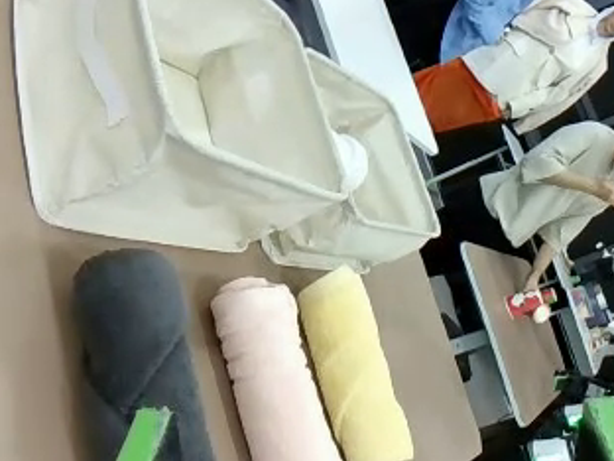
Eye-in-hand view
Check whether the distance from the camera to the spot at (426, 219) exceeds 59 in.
no

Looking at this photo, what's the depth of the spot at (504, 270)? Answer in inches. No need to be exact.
93 in

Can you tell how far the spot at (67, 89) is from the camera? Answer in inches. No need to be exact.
20 in

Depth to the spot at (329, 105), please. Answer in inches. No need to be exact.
38 in

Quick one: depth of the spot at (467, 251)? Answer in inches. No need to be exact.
84 in

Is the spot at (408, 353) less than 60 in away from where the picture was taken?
yes

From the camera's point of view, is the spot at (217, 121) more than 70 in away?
no

